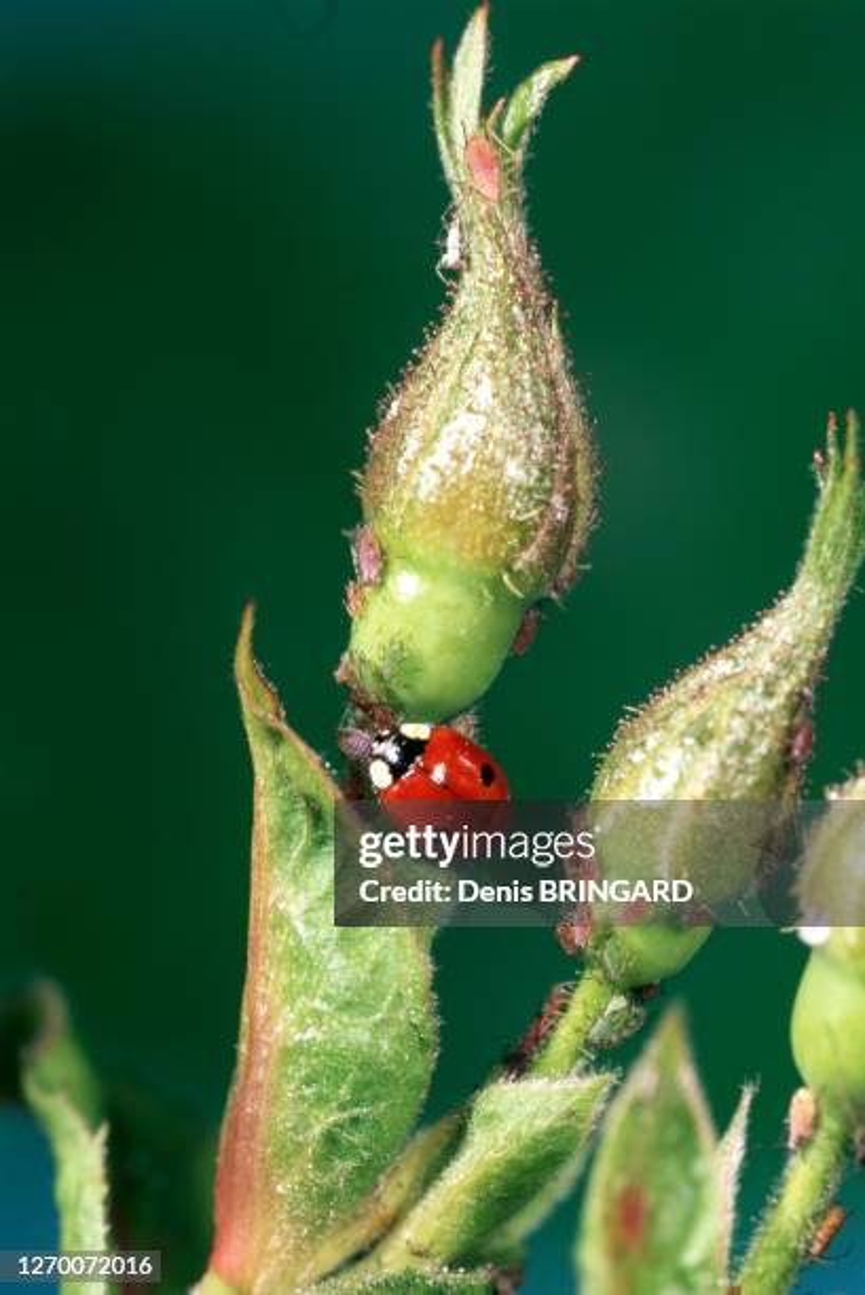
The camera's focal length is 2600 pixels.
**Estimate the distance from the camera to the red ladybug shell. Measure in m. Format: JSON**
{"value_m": 0.091}

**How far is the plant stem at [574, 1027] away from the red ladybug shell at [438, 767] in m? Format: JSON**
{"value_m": 0.010}

